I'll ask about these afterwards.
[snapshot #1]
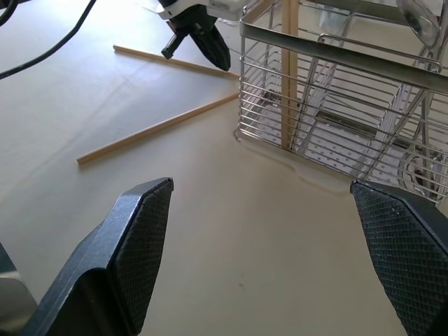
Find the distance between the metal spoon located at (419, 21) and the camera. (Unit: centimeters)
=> 20.8 cm.
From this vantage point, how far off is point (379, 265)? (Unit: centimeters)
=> 8.0 cm.
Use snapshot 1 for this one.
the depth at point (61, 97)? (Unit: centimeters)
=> 38.6 cm.
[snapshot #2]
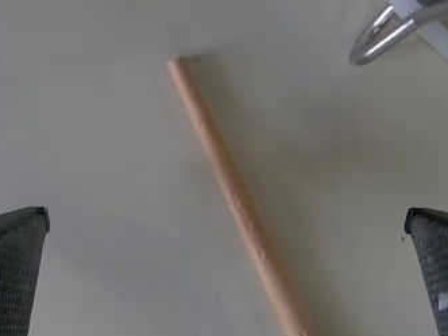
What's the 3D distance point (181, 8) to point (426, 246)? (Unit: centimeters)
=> 7.9 cm.
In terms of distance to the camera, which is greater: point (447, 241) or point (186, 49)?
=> Point (186, 49).
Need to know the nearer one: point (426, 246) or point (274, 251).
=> Point (426, 246).
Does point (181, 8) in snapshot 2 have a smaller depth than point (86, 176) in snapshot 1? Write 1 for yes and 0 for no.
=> 1
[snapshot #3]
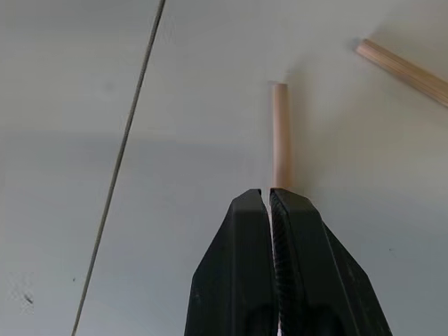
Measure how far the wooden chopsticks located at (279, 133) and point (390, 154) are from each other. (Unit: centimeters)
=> 3.5 cm.
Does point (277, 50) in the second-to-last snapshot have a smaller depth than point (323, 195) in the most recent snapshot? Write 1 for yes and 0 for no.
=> 0
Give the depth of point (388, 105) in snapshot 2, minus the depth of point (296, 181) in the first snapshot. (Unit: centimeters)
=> -15.4 cm.
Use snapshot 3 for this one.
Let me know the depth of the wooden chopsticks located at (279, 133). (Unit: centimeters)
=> 11.7 cm.
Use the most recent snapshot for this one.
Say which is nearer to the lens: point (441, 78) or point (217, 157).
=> Point (441, 78).
